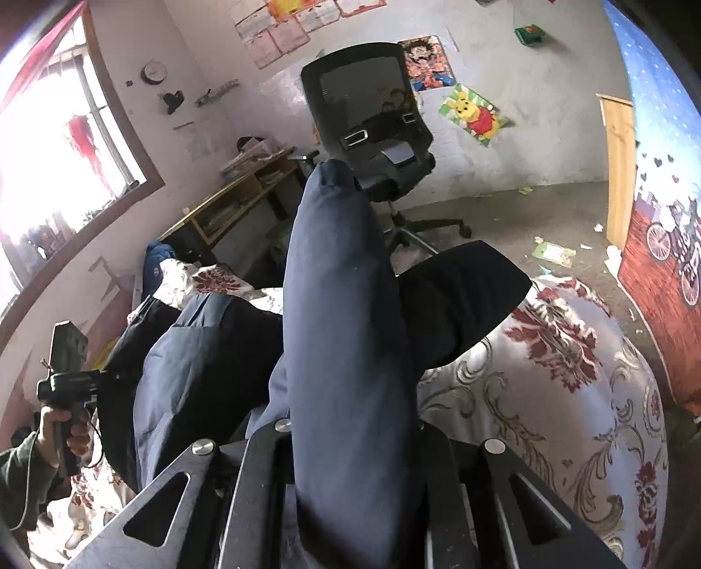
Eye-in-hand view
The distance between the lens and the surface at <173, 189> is 113 centimetres.
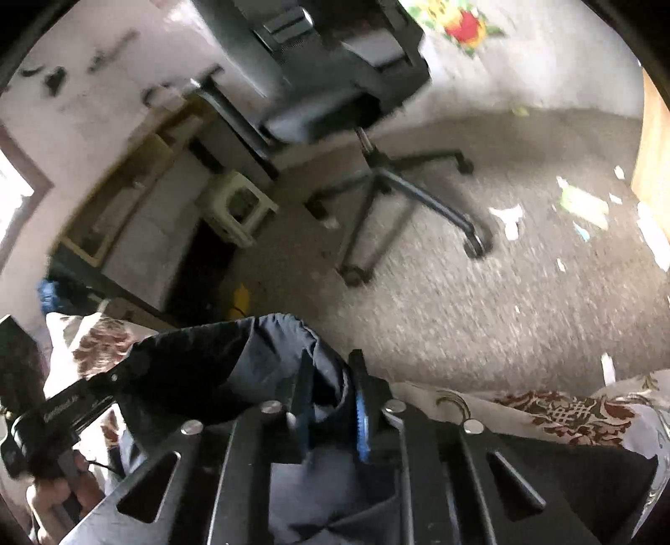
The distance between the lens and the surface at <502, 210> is 68 centimetres.
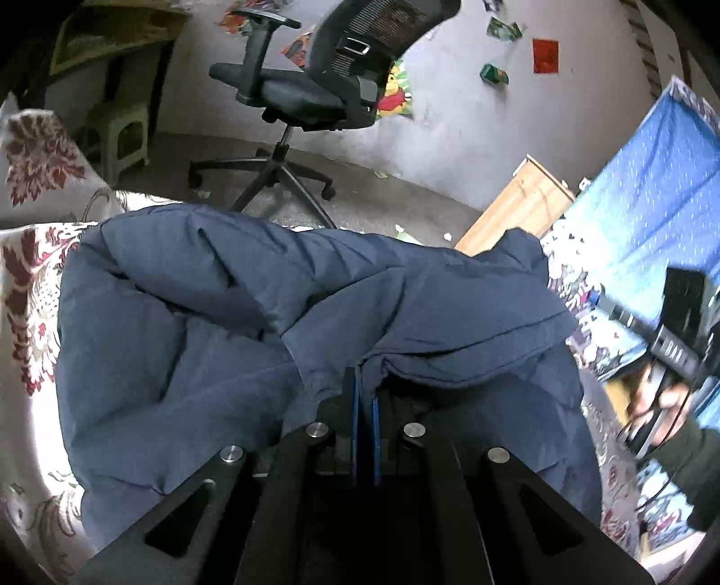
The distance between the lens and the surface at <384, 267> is 17 centimetres.
